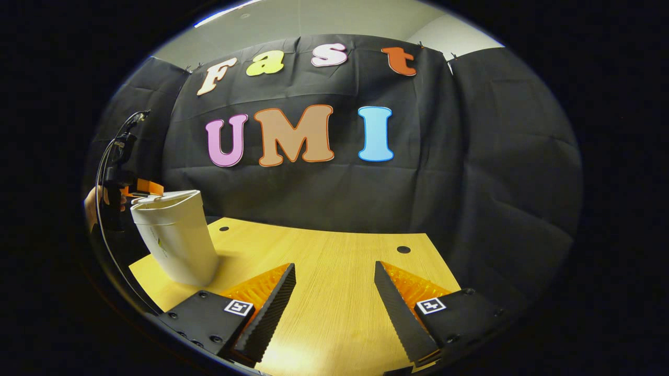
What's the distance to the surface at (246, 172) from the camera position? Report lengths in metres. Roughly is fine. Estimated at 0.78 metres.
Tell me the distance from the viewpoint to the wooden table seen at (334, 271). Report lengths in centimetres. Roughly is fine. That's 49 centimetres.
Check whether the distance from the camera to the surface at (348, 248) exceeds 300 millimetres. Yes.
